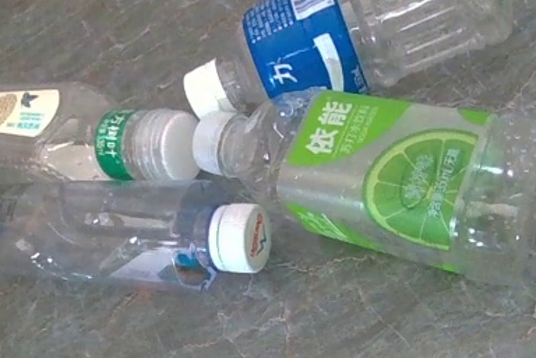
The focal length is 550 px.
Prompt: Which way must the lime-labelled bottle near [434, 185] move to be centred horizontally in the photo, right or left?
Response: Left.

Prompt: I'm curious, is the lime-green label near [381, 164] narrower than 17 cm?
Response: Yes.

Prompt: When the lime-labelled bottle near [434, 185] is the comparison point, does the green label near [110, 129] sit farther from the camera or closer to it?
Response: Farther.

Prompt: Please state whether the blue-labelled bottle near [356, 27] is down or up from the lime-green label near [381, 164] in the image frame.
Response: Up.

